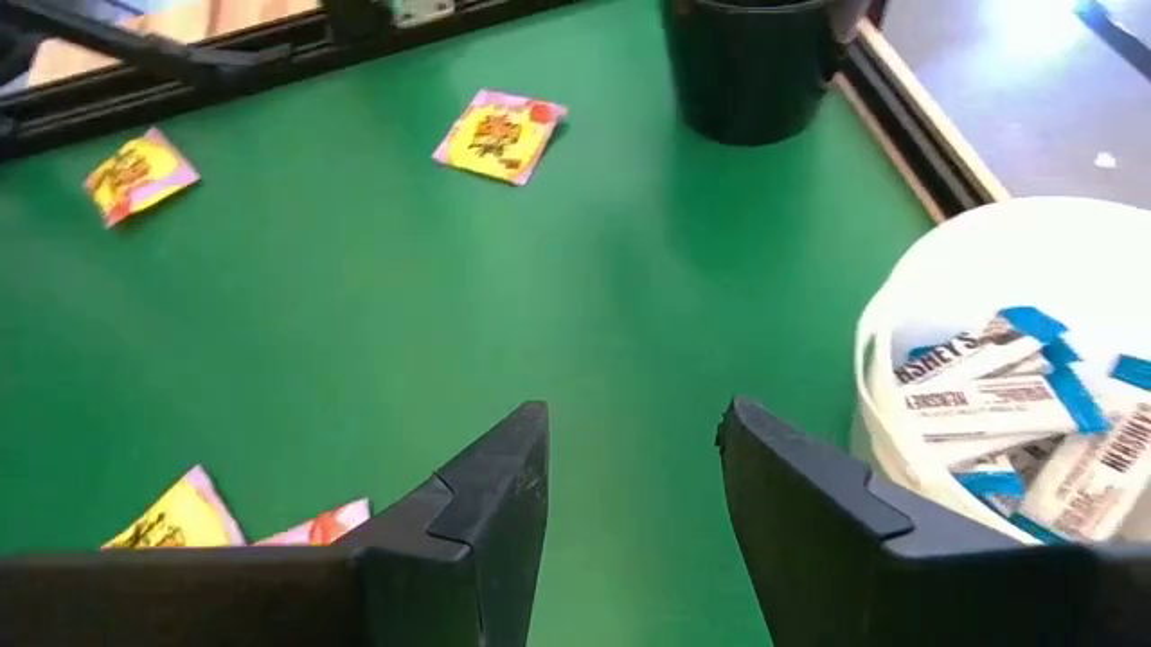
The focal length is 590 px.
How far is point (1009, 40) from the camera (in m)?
1.653
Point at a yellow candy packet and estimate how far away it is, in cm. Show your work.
Pixel: (146, 173)
Endpoints: (94, 199), (178, 152)
Size in pixels = √((178 - 94)² + (199 - 152)²) = 96 px
Actual size ≈ 7.6 cm
Distance = focal length × actual size / size in pixels = 590 × 7.6 / 96 = 46.7 cm
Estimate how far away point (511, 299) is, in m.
0.386
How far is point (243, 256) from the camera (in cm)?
43.5
